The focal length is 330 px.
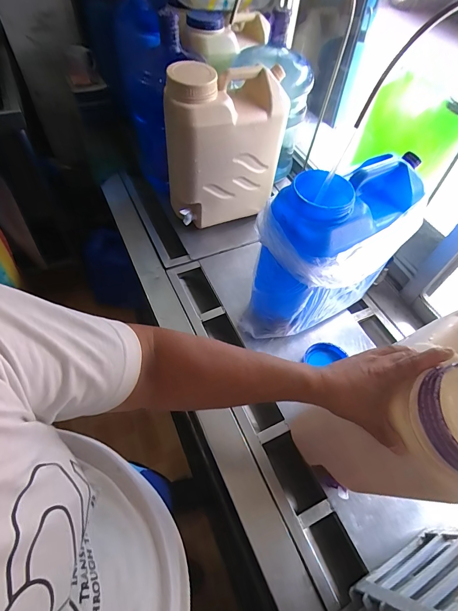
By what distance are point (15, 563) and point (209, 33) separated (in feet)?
4.75

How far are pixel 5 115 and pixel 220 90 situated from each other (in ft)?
2.41

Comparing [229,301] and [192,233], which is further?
[192,233]

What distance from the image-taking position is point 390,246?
27.82 inches

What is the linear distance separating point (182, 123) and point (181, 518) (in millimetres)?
1289

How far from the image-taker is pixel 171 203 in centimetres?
111.5

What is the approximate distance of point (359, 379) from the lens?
39.1cm

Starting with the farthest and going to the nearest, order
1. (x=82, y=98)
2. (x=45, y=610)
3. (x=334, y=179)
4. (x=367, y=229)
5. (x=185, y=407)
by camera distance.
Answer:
(x=82, y=98), (x=367, y=229), (x=334, y=179), (x=185, y=407), (x=45, y=610)

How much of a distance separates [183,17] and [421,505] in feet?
5.23

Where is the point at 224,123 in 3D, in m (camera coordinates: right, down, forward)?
(-0.012, -0.474, 0.857)

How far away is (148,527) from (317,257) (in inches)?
19.45

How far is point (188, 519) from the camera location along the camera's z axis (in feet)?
3.91

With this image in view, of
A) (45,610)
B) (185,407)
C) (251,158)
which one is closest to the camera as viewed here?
(45,610)

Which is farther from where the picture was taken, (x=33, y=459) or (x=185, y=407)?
(x=185, y=407)

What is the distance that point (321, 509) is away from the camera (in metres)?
0.69

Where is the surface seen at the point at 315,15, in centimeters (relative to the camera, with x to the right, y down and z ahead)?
(34.4, -115.0, 130.2)

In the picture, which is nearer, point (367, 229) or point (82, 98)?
point (367, 229)

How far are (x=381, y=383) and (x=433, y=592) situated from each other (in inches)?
13.96

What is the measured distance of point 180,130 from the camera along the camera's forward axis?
0.87m

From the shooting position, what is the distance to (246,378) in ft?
1.24

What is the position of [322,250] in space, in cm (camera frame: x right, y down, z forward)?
(17.5, -10.3, 61.2)

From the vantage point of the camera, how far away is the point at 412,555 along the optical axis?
0.61m

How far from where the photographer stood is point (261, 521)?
88.0 cm
